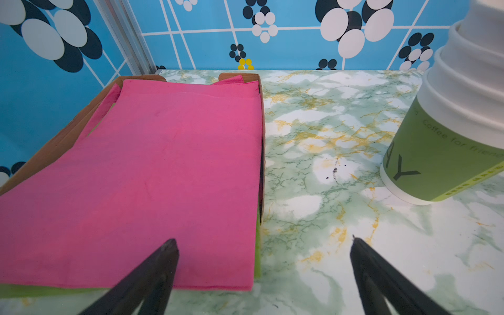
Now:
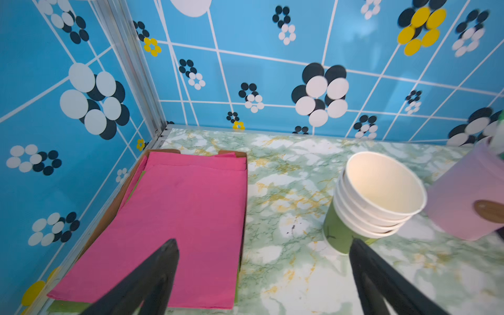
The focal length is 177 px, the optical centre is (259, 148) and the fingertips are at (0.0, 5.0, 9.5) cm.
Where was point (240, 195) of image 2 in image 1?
[254, 125]
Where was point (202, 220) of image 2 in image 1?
[197, 155]
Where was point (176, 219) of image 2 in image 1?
[156, 154]
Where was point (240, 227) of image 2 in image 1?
[257, 164]
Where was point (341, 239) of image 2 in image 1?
[432, 172]
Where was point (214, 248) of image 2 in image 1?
[216, 190]
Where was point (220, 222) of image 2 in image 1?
[225, 157]
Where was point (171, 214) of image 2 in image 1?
[147, 147]
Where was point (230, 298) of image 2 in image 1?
[248, 276]
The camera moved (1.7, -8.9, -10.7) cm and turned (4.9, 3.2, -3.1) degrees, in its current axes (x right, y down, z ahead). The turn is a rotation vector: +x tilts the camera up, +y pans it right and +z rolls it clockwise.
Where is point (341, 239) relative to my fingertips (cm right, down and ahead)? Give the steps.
Same point in image 1: (432, 172)
Lens distortion: small
Corrected for the turn = (432, 172) rotated by (-4.9, -3.2, 3.1) degrees = (414, 195)
Disparity in x = 414 - 341 = 73 px
Pixels from centre = 414 - 259 = 155 px
Depth = (focal length * move right - pixels from centre * move ahead) / disparity = (177 * 1.7 - 155 * (-10.7)) / 73 = (300.9 - (-1658.5)) / 73 = 1959.4 / 73 = 26.8 cm
Right of the camera ≈ 12.4 cm
Down from the camera ≈ 13.0 cm
From the fingertips = (right, down, depth) - fingertips = (12.4, 13.0, 26.8) - (0.0, 5.0, 9.5) = (12.4, 8.0, 17.3) cm
Is that point where the fingertips would close? no
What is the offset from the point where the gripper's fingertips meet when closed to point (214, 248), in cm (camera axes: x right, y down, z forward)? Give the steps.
Same point in image 1: (216, 190)
Lens distortion: small, but non-square pixels can throw off triangulation
Depth ≈ 24.7 cm
Right of the camera ≈ -6.4 cm
Down from the camera ≈ 13.2 cm
From the fingertips = (right, down, depth) - fingertips = (-6.4, 13.2, 24.7) - (0.0, 5.0, 9.5) = (-6.4, 8.2, 15.2) cm
Is that point where the fingertips would close? no
